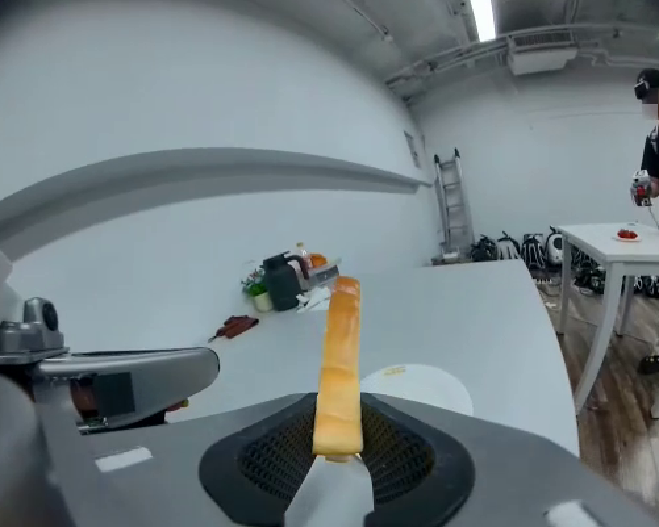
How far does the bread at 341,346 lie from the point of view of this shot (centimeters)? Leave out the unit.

10.7

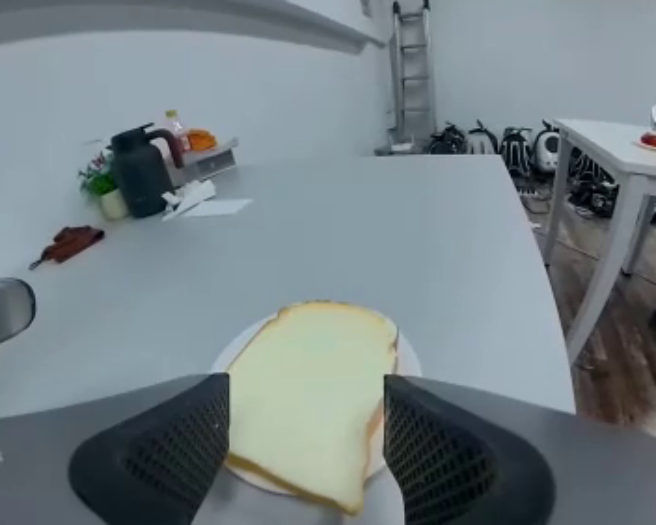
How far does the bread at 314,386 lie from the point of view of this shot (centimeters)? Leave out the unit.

18.6

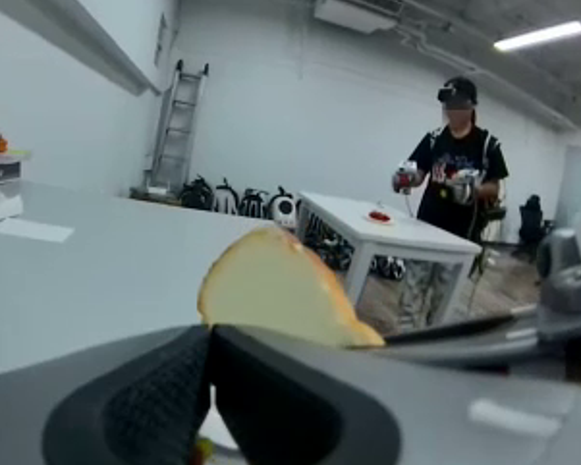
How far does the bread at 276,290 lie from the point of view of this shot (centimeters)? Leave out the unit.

18.6

